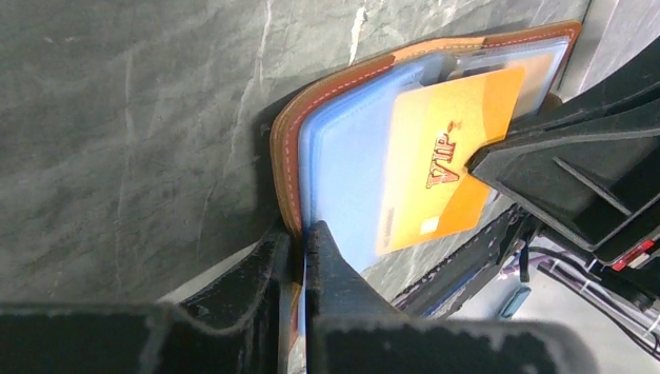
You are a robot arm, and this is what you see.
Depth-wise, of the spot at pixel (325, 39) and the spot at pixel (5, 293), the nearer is the spot at pixel (5, 293).
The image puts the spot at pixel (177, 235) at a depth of 4.8 inches.
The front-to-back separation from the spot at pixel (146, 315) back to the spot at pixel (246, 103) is 3.1 inches.
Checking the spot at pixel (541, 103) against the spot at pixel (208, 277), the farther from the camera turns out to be the spot at pixel (541, 103).
